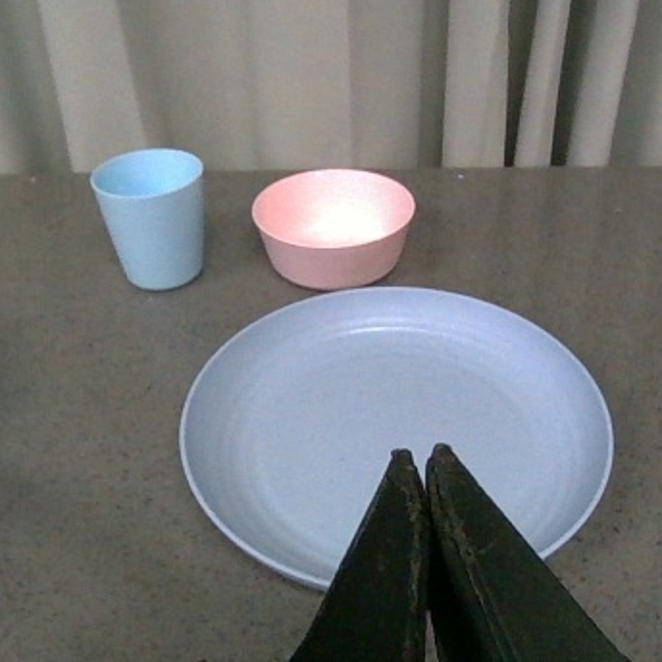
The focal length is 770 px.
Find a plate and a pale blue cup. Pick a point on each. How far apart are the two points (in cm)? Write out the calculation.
Plate: at (305, 403), depth ~ 43.8 cm
Pale blue cup: at (168, 239), depth ~ 52.4 cm
Difference across the image ~ 14.1 cm
Depth difference = 52.4 - 43.8 = 8.6 cm
Total distance = sqrt(difference across the image**2 + depth difference**2) = sqrt(14.1**2 + 8.6**2) = 16.5 cm
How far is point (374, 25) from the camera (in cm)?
65.2
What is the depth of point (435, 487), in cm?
8.9
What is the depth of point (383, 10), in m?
0.649
